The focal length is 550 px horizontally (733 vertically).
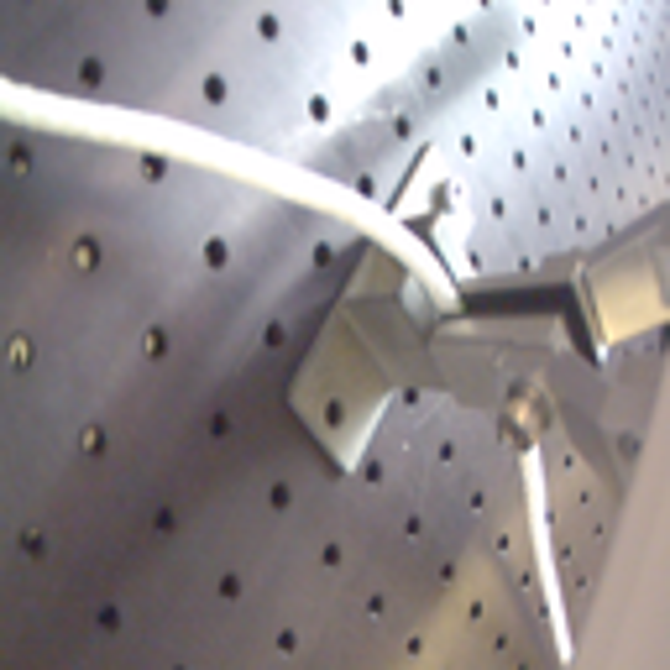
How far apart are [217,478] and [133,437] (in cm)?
2.6

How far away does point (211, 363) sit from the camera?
148 mm

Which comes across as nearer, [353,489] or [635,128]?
[353,489]

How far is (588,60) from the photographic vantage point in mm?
271

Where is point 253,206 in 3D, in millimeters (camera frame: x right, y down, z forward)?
(-25, -28, 155)

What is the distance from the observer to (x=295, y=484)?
16.4 centimetres

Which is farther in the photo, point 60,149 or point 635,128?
point 635,128

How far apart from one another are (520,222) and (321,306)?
0.356ft

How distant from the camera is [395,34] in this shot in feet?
0.610

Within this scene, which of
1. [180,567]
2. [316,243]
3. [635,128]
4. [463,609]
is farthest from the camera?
[635,128]

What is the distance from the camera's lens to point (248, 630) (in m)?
0.155

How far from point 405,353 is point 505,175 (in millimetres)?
95

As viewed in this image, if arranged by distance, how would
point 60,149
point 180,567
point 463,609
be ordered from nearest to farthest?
point 60,149 < point 180,567 < point 463,609

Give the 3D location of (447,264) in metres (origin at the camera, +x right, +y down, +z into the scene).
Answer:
(0.032, -0.017, 0.161)

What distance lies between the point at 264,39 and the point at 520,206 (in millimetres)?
128

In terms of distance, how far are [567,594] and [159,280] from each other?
23.5 centimetres

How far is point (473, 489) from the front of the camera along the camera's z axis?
0.696 ft

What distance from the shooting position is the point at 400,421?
7.42 inches

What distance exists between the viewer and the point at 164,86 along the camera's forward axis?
5.44 inches

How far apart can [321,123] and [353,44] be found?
28 millimetres

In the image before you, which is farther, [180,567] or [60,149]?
[180,567]

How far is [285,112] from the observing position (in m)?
0.160

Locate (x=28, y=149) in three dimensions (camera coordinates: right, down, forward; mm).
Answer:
(-77, -35, 118)
